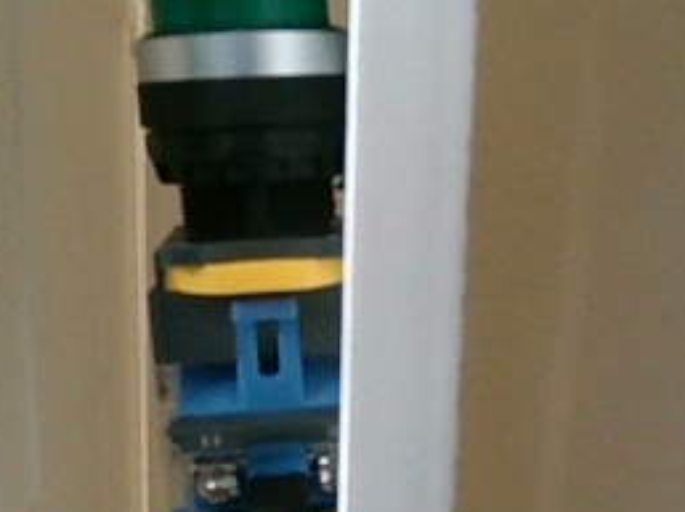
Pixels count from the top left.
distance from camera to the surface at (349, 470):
10.2 centimeters.
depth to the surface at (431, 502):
10.4 centimeters.
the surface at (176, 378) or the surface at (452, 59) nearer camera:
The surface at (452, 59).
